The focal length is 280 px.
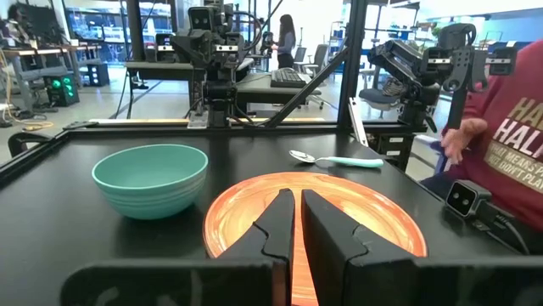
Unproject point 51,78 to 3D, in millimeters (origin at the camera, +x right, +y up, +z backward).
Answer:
(-3366, 1163, -4111)

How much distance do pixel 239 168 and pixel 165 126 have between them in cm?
33.5

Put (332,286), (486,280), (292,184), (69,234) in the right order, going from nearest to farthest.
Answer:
1. (486,280)
2. (332,286)
3. (69,234)
4. (292,184)

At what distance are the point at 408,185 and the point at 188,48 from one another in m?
0.48

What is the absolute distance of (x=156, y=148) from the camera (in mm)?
456

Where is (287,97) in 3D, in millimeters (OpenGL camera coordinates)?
(56, 242, -1143)

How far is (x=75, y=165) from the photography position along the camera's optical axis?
0.55 metres

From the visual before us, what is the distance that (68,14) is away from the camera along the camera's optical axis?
14.618ft

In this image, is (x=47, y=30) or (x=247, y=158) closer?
(x=247, y=158)

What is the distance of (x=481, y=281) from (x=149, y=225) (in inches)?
15.89

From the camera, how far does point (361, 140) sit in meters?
0.75

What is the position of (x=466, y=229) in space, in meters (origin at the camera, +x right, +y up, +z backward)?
(0.283, -0.109, -0.399)

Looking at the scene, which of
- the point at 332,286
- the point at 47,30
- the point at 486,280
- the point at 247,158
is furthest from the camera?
the point at 47,30

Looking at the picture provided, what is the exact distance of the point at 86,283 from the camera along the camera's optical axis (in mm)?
37

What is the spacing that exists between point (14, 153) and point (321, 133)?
29.25 inches

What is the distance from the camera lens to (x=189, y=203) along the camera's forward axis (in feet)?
1.31

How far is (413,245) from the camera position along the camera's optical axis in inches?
13.04

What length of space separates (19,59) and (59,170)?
463.1cm

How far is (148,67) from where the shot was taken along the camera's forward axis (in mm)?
1107

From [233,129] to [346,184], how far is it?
412 millimetres

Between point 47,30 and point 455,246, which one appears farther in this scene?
point 47,30

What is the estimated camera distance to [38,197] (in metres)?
0.43

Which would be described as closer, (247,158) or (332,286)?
(332,286)
